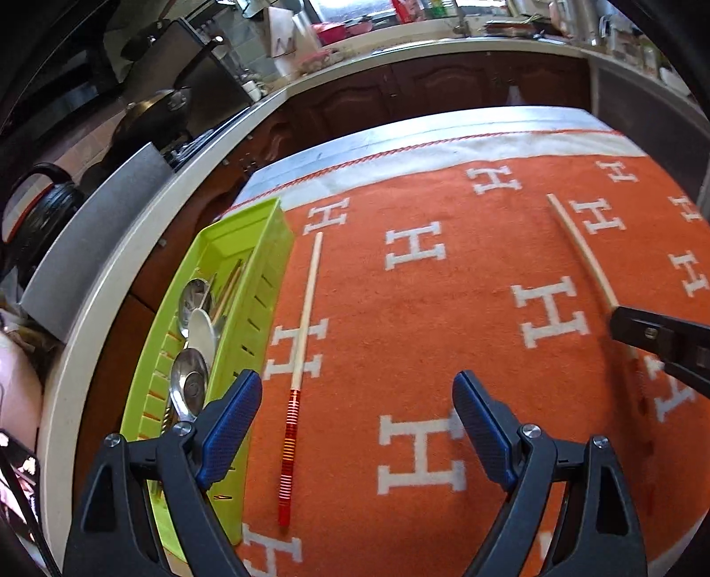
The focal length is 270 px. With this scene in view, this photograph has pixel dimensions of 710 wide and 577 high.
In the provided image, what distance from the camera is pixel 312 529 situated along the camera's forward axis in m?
0.11

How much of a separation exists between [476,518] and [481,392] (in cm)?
7.4

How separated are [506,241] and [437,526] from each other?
0.19 meters

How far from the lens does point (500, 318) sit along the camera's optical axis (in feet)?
0.49

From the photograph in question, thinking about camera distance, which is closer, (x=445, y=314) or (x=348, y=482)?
(x=348, y=482)

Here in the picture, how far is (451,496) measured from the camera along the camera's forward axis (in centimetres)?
10.5

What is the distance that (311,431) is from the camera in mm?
152

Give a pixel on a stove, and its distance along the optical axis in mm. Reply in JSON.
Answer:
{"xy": [194, 150], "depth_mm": 443}

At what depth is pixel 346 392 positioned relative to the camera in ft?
0.53

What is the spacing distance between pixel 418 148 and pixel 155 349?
0.37m

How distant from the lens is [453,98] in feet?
2.19

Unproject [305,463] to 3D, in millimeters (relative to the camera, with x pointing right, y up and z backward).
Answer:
(-28, -95, -141)

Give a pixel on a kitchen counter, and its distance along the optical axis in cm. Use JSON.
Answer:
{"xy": [146, 248], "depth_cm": 28.5}

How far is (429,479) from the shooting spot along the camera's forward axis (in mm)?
115

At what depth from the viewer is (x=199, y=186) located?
1.299ft

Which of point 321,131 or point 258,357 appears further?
point 321,131

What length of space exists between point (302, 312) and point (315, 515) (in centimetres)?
14.5

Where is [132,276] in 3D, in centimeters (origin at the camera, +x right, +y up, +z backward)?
(-28.0, 3.3, -26.2)

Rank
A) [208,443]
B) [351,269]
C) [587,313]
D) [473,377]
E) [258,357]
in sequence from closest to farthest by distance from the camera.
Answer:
1. [208,443]
2. [473,377]
3. [587,313]
4. [258,357]
5. [351,269]

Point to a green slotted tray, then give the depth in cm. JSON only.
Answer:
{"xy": [262, 284], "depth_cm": 20.5}
